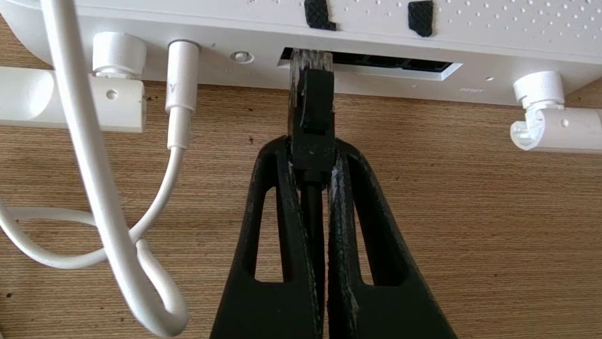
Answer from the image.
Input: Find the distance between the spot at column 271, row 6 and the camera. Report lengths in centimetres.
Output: That's 11.8cm.
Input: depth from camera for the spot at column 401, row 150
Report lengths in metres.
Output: It's roughly 0.162m from the lens.
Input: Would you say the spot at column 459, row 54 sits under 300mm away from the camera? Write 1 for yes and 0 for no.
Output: 1
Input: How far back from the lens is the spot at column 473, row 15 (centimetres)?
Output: It's roughly 13.3cm from the lens.
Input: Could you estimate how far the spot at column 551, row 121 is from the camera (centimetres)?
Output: 14.6cm, roughly.
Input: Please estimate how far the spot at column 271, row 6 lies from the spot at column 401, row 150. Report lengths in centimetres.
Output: 7.3cm
